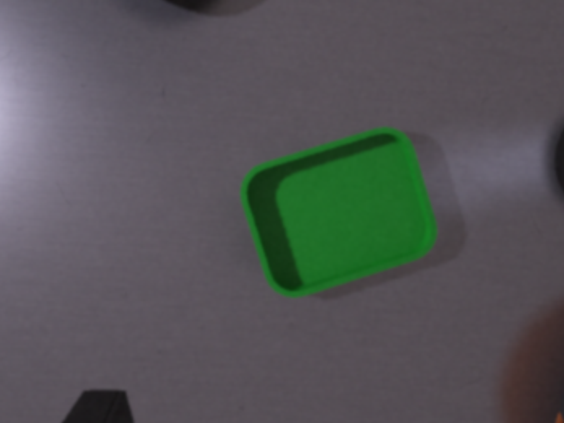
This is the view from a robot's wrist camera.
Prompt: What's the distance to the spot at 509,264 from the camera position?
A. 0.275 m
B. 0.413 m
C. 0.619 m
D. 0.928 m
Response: B

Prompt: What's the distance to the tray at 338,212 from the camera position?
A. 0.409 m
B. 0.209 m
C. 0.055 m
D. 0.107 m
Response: A

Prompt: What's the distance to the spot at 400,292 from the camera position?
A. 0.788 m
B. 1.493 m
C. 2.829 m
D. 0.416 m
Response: D

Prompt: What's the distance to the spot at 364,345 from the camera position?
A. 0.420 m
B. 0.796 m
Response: A

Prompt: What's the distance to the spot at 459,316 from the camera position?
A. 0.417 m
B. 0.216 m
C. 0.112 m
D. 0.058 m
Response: A

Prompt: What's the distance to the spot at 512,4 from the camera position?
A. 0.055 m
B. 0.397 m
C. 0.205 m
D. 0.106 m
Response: B

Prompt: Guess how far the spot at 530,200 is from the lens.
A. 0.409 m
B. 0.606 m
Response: A

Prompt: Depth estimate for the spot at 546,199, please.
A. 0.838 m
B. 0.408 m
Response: B

